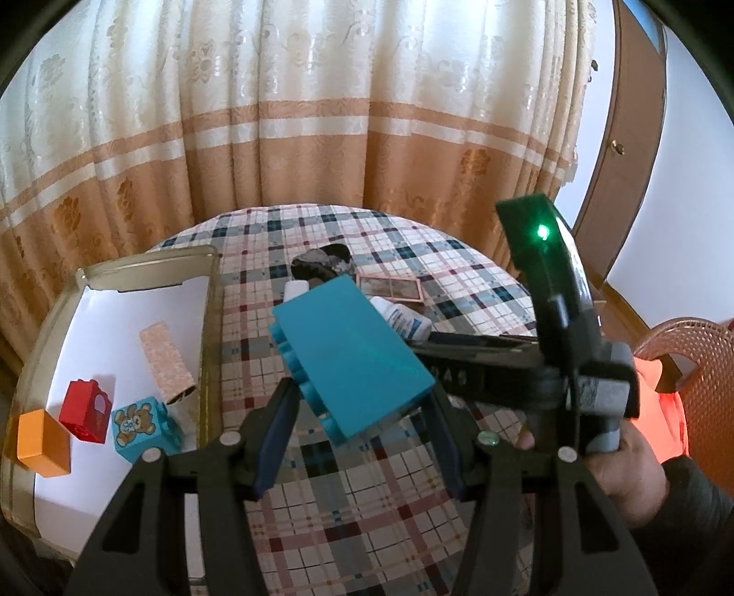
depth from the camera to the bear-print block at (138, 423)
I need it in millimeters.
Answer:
124 mm
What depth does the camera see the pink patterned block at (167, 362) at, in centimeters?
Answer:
15.2 cm
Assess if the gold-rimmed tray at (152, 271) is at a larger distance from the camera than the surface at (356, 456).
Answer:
Yes
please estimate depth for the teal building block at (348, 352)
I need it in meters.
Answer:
0.101 m
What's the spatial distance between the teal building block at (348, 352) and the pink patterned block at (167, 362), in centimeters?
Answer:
13.4 cm
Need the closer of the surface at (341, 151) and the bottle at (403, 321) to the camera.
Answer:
The bottle at (403, 321)
